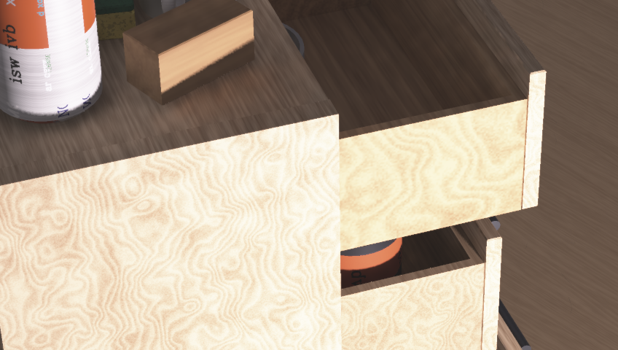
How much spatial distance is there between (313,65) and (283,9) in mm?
70

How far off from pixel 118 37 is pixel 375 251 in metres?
0.249

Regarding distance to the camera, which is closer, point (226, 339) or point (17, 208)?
point (17, 208)

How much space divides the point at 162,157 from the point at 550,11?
107.85 inches

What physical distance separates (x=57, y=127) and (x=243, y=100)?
4.83 inches

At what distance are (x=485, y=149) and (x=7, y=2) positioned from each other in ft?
1.185

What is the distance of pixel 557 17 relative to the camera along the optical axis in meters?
3.926

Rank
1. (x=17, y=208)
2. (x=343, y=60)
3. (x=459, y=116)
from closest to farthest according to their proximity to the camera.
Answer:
(x=17, y=208) → (x=459, y=116) → (x=343, y=60)

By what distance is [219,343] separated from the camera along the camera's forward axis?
1.393 meters

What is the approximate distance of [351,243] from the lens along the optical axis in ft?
4.654

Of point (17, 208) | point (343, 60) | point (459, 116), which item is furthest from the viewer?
point (343, 60)

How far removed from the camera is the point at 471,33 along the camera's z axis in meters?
1.462

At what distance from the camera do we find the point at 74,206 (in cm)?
128.4

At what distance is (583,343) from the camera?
3.170 m

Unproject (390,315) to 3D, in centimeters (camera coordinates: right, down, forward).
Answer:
(6.0, 10.3, 147.2)

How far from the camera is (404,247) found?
1634 mm

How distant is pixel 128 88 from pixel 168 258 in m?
0.116

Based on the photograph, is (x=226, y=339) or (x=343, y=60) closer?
(x=226, y=339)

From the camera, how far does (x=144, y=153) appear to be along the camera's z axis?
4.198ft

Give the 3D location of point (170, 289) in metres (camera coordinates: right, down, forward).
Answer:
(-0.093, 0.077, 1.350)

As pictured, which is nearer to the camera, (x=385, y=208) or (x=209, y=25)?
(x=209, y=25)

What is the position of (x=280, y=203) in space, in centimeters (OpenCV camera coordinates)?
(-1.9, 1.9, 133.8)

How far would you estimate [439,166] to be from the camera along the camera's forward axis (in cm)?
140.4
